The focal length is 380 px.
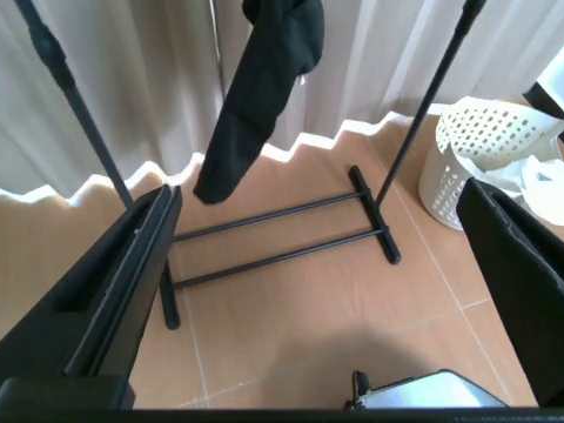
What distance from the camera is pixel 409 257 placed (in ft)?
4.39

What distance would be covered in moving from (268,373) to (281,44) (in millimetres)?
951

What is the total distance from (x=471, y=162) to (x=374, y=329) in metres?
0.79

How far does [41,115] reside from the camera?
1121 mm

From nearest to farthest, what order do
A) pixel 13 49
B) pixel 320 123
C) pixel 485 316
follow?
1. pixel 13 49
2. pixel 485 316
3. pixel 320 123

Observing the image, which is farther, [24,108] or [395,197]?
[395,197]

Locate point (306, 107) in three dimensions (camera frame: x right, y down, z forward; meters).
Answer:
(0.095, -0.405, 1.485)

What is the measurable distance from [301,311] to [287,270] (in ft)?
0.49

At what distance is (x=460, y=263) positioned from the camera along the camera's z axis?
1328 mm

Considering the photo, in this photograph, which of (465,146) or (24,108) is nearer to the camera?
(24,108)

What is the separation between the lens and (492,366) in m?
1.13

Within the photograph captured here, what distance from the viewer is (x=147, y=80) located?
3.585 ft

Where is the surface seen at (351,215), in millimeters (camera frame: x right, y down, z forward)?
(264, 16, 1428)

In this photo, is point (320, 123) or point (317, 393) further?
point (320, 123)

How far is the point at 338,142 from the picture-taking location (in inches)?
64.14

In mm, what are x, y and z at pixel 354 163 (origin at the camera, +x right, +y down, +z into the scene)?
(299, -196, 1566)

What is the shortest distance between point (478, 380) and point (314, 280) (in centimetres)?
57.4

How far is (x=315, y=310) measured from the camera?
1226 mm

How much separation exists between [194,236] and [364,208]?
0.64m

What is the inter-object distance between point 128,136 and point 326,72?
70.9 cm

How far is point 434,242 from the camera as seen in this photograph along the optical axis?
1.37 meters

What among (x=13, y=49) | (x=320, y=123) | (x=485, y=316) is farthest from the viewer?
(x=320, y=123)

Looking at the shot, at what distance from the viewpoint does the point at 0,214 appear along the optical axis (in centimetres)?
139.9
